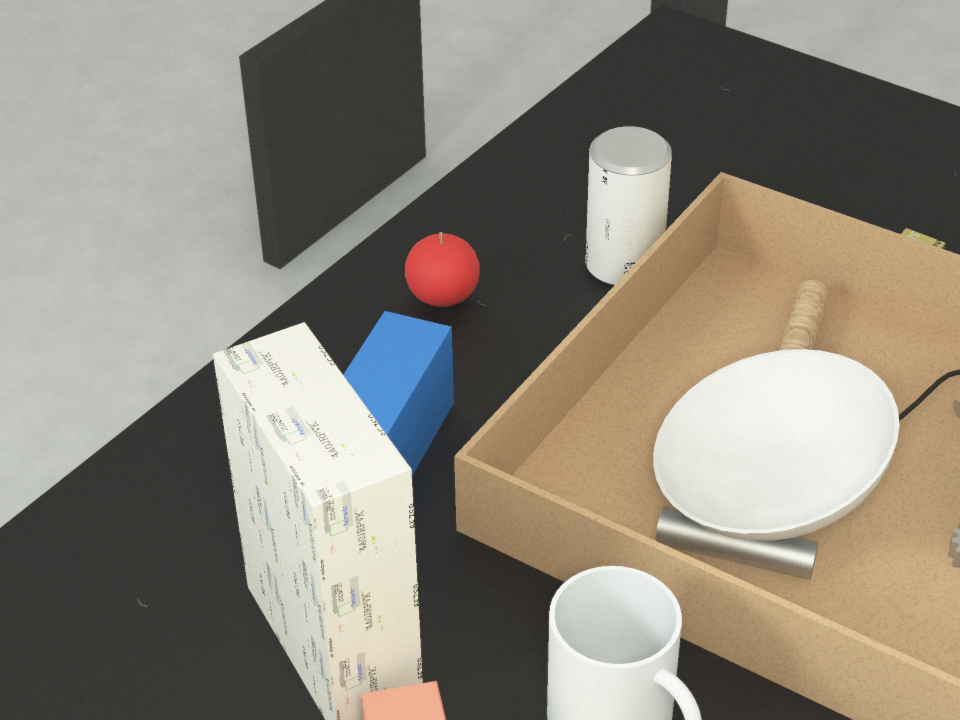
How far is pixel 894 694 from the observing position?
3.570 feet

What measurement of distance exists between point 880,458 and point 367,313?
17.95 inches

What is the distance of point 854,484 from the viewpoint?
1.20m

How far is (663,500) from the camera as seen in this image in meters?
1.27

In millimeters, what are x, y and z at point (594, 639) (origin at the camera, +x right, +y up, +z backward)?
(75, -183, -1136)

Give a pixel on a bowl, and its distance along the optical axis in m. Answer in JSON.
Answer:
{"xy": [777, 444], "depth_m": 1.255}

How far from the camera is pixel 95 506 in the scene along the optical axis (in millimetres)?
1275

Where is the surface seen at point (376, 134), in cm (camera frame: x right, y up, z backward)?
(-18.0, 39.2, -302.9)

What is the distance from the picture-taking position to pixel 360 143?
2999 millimetres

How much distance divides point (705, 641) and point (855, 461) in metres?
0.17

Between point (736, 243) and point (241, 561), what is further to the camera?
point (736, 243)

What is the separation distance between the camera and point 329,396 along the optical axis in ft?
3.41

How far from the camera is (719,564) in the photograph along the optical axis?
4.009 ft

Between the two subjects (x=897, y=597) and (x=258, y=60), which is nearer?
(x=897, y=597)

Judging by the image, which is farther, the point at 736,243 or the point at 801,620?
the point at 736,243

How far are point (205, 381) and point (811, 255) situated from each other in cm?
50.7

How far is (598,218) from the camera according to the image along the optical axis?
1.42 metres

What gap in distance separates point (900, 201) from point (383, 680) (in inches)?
27.93
